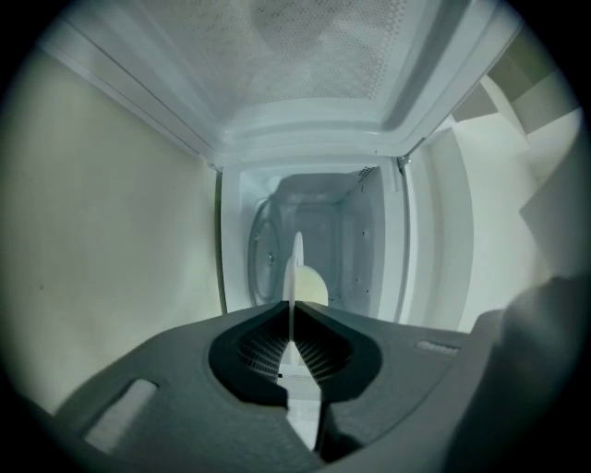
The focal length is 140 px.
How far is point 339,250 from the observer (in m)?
0.403

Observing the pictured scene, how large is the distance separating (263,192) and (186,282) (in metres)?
0.185

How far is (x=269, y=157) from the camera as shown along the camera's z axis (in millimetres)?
147

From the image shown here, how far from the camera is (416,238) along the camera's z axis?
14.2 centimetres

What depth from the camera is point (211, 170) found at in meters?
0.166

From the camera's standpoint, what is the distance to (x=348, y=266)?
35.4 cm

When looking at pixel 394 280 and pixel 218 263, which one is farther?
pixel 218 263

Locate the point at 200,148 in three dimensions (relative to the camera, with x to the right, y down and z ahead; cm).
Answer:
(-9.8, -9.2, 11.8)

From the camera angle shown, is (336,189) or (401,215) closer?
(401,215)

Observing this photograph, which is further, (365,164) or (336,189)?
(336,189)

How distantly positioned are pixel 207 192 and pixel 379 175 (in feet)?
0.732

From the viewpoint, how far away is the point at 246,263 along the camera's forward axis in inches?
6.98

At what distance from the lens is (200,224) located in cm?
15.7

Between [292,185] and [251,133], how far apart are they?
0.186 m

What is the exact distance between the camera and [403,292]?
0.143 meters

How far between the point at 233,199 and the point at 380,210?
0.186m

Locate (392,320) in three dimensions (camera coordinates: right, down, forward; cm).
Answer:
(13.2, 11.4, 14.5)
